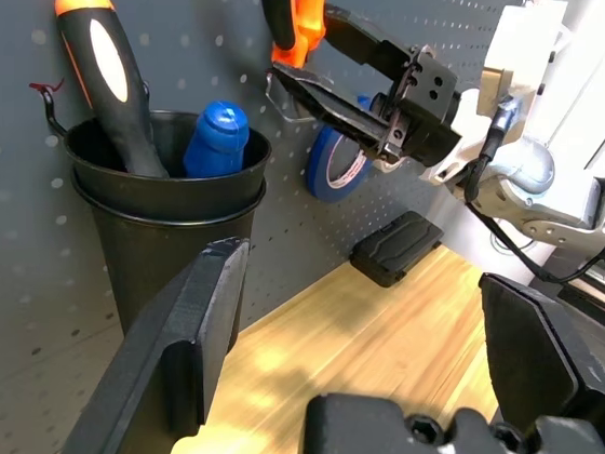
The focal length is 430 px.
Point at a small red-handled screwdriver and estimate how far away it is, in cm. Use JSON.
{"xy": [97, 44], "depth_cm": 18.5}
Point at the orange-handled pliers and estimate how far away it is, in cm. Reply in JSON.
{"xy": [294, 10], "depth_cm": 25.5}
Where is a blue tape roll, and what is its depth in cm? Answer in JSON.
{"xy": [330, 188], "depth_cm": 44.6}
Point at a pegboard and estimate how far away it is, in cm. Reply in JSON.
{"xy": [200, 41], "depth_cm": 25.1}
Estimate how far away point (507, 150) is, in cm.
30.1
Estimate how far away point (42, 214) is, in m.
0.223
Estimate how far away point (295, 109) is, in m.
0.336
